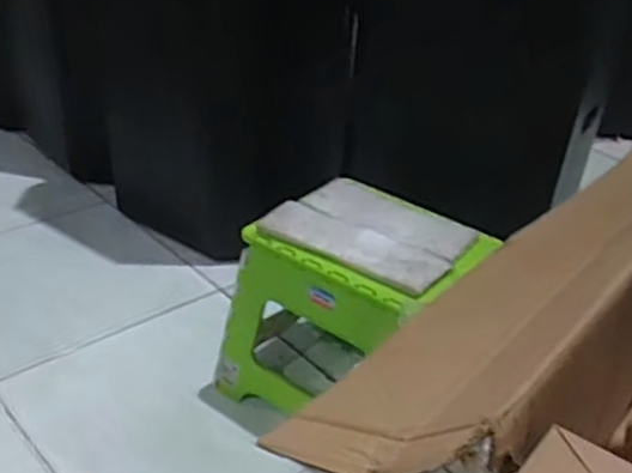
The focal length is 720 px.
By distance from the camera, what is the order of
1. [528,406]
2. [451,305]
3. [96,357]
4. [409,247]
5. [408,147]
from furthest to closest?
[408,147] → [96,357] → [409,247] → [451,305] → [528,406]

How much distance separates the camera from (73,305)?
44.61 inches

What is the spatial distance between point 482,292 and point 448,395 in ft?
0.607

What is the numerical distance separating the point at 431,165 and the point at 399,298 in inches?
22.36

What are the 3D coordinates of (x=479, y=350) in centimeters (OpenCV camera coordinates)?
(12.7, 8.9, 55.1)

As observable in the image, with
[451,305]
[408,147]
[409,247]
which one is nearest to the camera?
[451,305]

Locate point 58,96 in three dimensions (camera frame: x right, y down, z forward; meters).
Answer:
(-0.507, -0.272, 1.449)

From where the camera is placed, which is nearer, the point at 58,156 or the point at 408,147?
the point at 408,147

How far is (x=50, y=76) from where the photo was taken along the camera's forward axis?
143.6 cm

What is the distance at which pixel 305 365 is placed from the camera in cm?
106.9

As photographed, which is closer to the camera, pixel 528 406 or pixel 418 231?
pixel 528 406

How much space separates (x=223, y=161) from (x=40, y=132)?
0.537m

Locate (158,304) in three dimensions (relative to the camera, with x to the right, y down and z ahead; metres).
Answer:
(-0.254, 0.112, 1.156)

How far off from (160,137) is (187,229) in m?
0.173

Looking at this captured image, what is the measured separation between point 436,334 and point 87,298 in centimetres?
71.3

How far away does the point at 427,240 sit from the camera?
87.7cm

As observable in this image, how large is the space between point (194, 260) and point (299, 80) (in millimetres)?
374

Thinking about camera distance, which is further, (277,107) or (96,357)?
(277,107)

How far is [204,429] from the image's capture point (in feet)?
3.064

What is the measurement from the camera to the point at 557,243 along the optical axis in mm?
708

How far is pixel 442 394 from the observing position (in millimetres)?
507

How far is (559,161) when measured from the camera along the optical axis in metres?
1.015

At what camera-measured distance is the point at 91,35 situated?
1.313m
